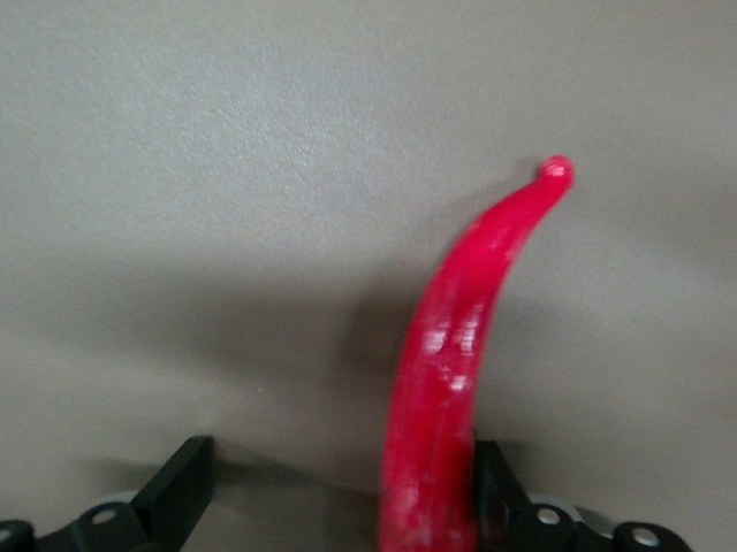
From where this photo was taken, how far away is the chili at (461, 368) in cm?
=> 13.0 cm
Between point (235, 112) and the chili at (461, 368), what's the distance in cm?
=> 10.2 cm
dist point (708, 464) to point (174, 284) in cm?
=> 20.8 cm
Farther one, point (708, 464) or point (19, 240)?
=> point (708, 464)
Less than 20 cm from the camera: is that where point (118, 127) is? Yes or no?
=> yes
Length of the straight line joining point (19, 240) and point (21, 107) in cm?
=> 3.8 cm
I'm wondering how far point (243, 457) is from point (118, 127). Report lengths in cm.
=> 11.0 cm
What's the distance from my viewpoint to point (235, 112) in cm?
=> 13.5 cm
